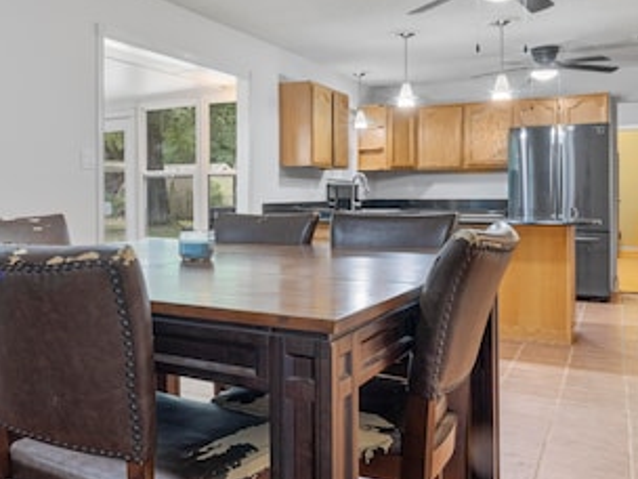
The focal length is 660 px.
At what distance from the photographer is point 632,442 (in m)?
3.10

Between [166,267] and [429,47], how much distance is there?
4705mm

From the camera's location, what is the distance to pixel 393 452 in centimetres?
150

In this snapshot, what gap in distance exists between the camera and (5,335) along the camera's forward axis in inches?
38.6

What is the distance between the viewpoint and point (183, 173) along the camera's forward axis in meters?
6.40

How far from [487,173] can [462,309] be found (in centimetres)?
675

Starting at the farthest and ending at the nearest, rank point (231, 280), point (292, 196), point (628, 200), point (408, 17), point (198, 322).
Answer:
point (628, 200), point (292, 196), point (408, 17), point (231, 280), point (198, 322)

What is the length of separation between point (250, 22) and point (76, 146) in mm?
1969

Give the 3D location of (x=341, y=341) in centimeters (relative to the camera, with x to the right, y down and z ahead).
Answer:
(3, 16, 110)

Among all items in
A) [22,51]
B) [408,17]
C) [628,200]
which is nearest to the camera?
[22,51]

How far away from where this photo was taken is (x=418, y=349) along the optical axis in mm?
1331

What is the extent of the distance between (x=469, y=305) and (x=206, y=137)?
520 centimetres

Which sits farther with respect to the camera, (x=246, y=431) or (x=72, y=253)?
(x=246, y=431)

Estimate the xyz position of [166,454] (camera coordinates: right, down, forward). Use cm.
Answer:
(-28, 38, 118)

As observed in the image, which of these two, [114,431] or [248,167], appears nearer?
[114,431]

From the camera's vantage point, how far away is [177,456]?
1.18 meters

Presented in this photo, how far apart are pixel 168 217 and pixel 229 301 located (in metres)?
5.54

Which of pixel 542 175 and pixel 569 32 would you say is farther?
pixel 542 175

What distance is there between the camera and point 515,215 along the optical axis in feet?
23.6

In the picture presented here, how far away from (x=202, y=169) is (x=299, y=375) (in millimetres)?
5401

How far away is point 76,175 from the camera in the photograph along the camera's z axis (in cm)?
347

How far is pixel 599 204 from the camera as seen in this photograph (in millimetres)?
6753

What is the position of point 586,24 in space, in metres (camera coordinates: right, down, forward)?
(1.94, -1.63, 5.40)
